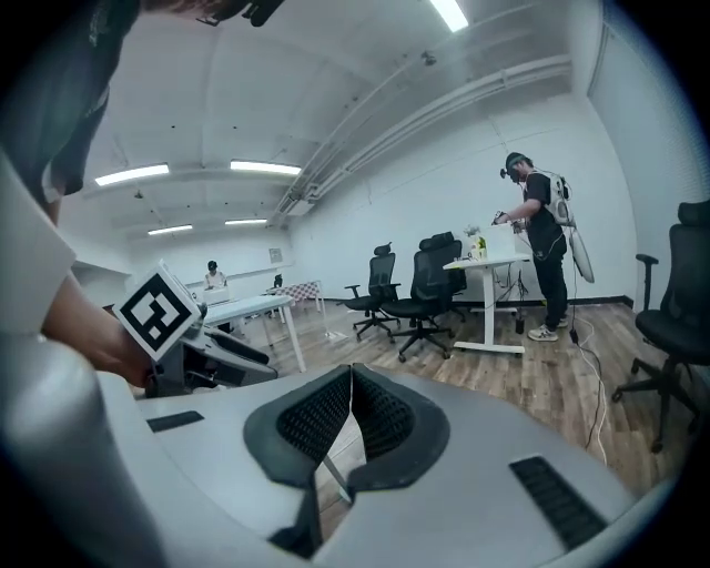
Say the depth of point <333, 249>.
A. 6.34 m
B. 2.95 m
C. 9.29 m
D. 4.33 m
D. 4.33 m
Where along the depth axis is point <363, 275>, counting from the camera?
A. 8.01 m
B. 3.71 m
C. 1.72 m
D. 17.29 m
B. 3.71 m
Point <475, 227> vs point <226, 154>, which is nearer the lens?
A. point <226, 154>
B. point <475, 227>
B. point <475, 227>
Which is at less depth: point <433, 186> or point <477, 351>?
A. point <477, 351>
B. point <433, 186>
A. point <477, 351>
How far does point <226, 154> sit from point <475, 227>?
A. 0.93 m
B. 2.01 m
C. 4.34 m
C. 4.34 m
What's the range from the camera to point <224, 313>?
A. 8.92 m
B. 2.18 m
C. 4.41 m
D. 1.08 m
D. 1.08 m
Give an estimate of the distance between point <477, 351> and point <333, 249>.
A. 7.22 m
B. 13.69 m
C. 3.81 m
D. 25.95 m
C. 3.81 m
